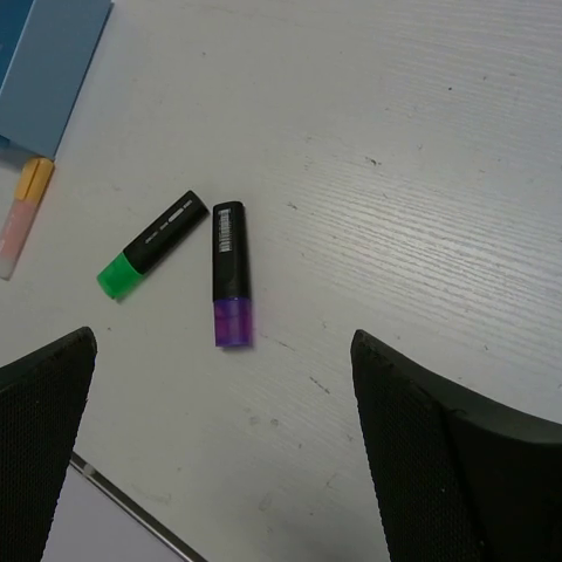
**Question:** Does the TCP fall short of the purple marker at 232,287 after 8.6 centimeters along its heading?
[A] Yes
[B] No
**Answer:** A

